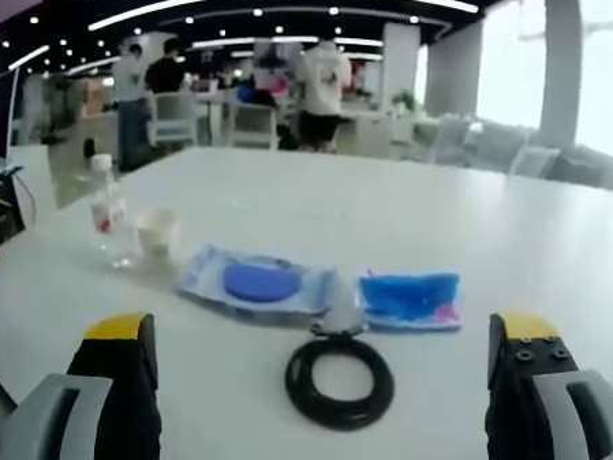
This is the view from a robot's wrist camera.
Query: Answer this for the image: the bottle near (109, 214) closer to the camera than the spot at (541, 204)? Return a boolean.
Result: true
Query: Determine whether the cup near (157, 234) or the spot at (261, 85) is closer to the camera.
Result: Looks like the cup near (157, 234).
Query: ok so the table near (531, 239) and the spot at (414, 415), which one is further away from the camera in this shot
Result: It's the table near (531, 239).
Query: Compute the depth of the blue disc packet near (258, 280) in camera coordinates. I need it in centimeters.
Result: Close to 38.7 centimeters.
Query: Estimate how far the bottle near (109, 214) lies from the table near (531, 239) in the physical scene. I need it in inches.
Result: They're about 31.9 inches apart.
